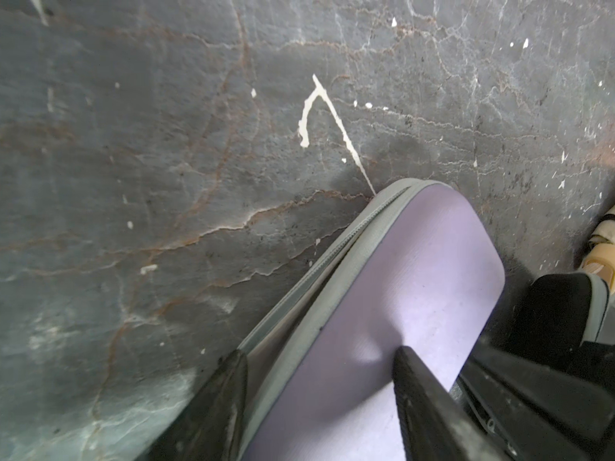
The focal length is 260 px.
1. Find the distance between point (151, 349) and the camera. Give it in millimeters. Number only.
93
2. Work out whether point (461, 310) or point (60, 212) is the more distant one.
point (461, 310)
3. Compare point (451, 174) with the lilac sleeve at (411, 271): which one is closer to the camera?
lilac sleeve at (411, 271)
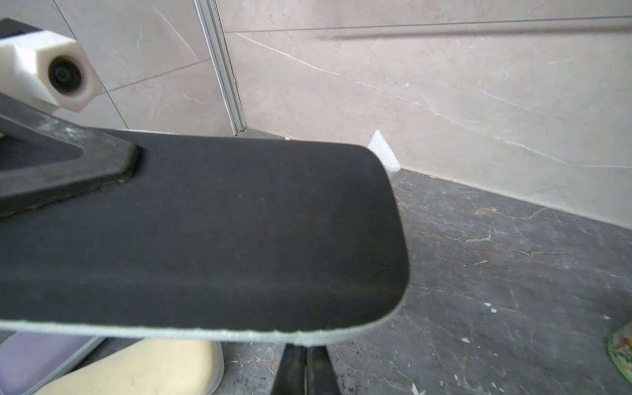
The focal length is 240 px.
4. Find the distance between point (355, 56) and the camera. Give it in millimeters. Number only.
448
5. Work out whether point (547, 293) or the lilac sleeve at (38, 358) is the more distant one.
point (547, 293)
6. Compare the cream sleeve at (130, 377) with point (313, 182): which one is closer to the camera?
point (313, 182)
